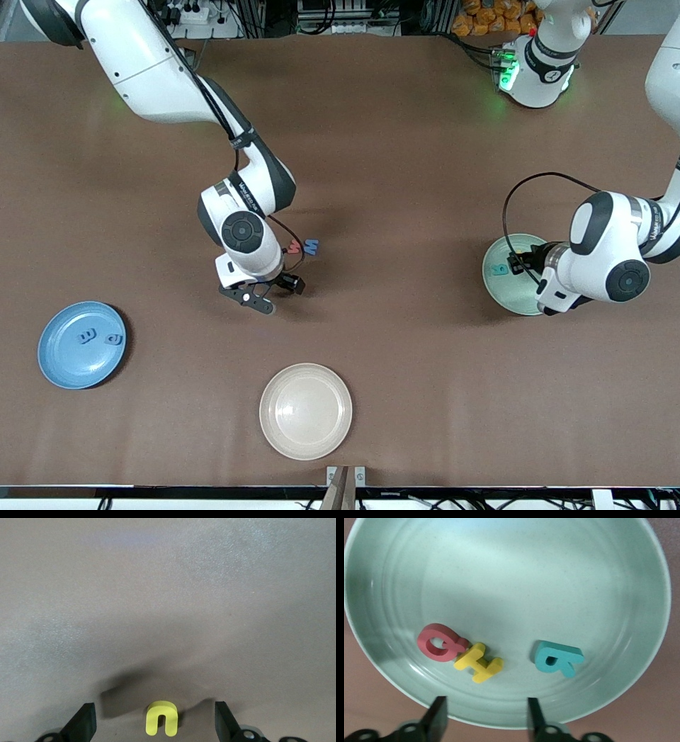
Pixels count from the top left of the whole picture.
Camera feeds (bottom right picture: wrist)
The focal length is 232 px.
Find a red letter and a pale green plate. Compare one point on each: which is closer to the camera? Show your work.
Red letter: at (437, 642), depth ≈ 18.4 cm
Pale green plate: at (505, 548), depth ≈ 13.9 cm
Depths: 13.9 < 18.4
Closer to the camera: pale green plate
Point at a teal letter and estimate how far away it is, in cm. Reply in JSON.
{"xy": [558, 657], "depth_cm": 17.2}
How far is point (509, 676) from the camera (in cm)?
19.8
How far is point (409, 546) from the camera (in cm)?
14.2
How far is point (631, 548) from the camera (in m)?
0.120
